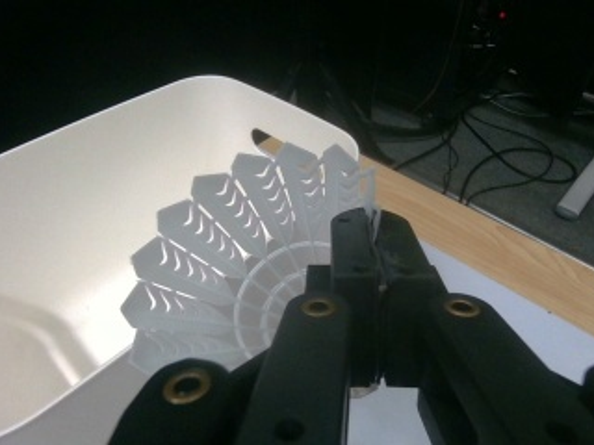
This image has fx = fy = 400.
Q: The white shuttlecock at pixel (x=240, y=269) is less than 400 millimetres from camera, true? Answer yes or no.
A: Yes.
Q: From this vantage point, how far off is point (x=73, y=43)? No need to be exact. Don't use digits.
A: One thousand thirty-one millimetres.
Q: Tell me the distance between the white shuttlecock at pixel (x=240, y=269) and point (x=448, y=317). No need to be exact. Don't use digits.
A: One hundred eleven millimetres.
